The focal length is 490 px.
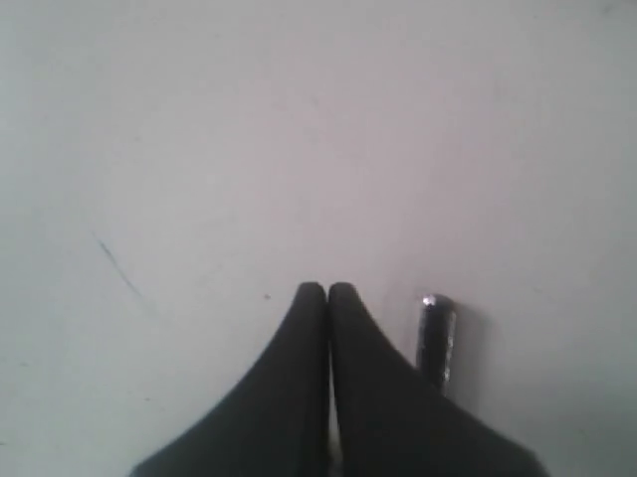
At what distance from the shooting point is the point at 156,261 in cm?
16.8

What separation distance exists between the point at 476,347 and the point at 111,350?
11.7 centimetres

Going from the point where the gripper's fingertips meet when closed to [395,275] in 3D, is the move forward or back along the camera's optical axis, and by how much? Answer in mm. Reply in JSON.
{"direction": "forward", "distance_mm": 35}

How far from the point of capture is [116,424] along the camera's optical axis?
15.9 cm

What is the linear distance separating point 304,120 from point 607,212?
0.100m

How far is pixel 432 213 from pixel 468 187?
0.046 ft

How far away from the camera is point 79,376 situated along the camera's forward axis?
16.5 cm

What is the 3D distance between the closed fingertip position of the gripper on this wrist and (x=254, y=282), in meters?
0.047

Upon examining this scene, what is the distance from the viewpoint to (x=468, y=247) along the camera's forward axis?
0.505ft

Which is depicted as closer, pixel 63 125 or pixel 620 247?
pixel 620 247

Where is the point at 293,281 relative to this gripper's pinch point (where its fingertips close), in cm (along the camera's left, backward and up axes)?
(0.7, -4.0, 1.2)

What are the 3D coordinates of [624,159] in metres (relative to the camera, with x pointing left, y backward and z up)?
(-0.095, -0.153, 0.019)

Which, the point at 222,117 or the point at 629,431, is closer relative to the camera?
the point at 629,431

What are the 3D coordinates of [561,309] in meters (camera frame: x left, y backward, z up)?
(-0.072, -0.147, -0.027)

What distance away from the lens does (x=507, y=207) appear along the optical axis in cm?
15.5

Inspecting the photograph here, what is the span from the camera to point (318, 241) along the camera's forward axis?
0.528 feet

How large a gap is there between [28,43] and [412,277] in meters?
0.172

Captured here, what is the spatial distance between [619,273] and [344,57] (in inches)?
4.38

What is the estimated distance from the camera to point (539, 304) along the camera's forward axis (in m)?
0.148

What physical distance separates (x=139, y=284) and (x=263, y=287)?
0.142ft

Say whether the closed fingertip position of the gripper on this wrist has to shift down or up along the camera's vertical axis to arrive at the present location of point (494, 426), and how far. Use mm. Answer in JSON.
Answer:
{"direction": "down", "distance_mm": 28}

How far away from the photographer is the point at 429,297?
0.151 m

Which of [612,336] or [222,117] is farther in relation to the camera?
[222,117]

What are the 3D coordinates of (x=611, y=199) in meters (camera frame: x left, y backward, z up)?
(-0.090, -0.151, 0.006)

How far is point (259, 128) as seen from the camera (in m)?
0.172
